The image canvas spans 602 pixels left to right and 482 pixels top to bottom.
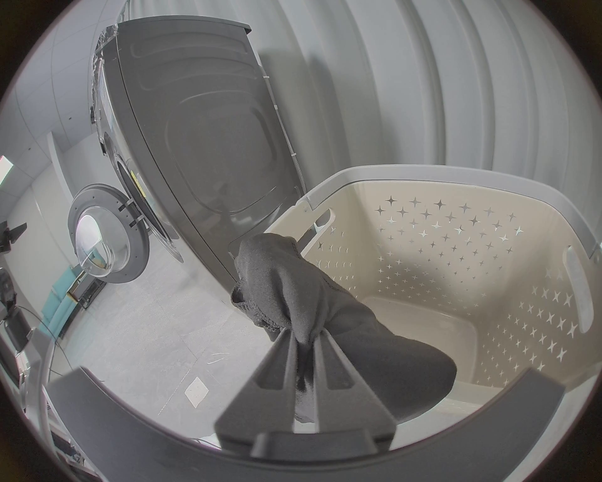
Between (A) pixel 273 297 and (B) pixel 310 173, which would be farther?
(B) pixel 310 173

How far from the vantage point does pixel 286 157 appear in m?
0.453

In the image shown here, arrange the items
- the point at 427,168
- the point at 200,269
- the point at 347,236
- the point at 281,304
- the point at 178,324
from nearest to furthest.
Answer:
the point at 281,304
the point at 427,168
the point at 347,236
the point at 200,269
the point at 178,324

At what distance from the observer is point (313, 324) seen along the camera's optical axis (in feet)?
0.278

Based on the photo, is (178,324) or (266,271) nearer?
(266,271)

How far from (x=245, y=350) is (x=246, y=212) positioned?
406 mm

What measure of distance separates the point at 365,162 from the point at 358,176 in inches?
13.26

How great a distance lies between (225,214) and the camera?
1.022 feet

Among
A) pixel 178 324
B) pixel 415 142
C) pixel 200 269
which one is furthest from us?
pixel 178 324

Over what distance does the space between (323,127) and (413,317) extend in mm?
693

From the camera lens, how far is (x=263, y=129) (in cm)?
36.8

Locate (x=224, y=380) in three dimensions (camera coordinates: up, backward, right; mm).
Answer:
(-408, -352, -225)

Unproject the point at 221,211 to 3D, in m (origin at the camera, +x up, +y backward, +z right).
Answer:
(0.058, -0.304, -0.162)

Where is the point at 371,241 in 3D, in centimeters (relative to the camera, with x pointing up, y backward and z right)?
(-0.2, -32.3, 14.5)

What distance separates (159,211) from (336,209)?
30.7cm

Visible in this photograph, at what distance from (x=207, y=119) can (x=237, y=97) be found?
0.359 ft

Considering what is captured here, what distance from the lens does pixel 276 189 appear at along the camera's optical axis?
431mm

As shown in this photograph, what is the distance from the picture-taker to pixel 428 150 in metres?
0.386

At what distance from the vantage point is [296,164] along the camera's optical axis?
50.1 cm

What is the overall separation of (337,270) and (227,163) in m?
0.308

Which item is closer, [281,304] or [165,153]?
[281,304]

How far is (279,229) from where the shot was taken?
0.182 m

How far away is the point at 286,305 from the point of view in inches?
3.58
